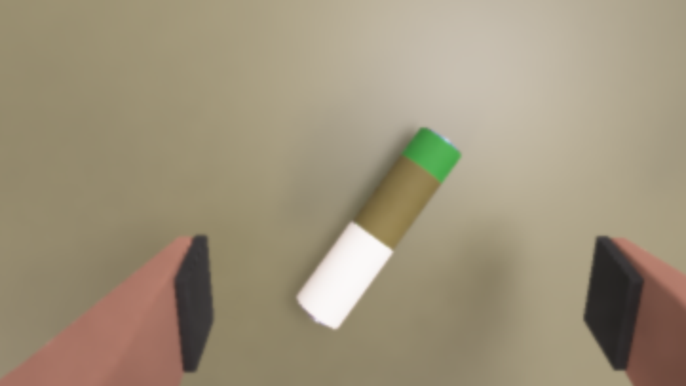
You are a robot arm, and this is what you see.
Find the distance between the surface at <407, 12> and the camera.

about 13.1 centimetres

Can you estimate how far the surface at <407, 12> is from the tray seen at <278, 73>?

about 3.1 centimetres

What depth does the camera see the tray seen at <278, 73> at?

about 13.0 centimetres

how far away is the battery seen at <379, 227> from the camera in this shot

about 12.4 centimetres

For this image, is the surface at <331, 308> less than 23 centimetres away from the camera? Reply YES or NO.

YES

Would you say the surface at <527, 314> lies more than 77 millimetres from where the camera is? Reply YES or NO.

YES

